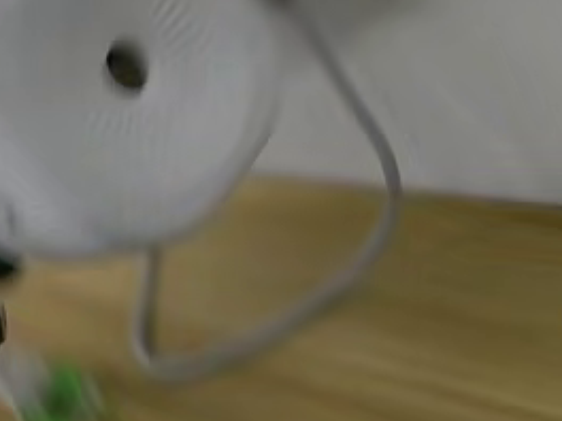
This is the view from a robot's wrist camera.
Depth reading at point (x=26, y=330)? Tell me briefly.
Looks like 0.553 m.
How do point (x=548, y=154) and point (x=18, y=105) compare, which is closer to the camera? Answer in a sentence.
It looks like point (x=18, y=105) is nearer.
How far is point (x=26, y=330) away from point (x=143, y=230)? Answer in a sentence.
I get 0.448 m.
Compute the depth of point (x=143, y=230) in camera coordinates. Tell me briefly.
Looks like 0.138 m.
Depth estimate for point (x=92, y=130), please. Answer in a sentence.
It's 0.136 m away.
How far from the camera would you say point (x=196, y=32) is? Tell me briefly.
Maybe 0.146 m.
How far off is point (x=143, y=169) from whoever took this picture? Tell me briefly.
Depth: 0.139 m.
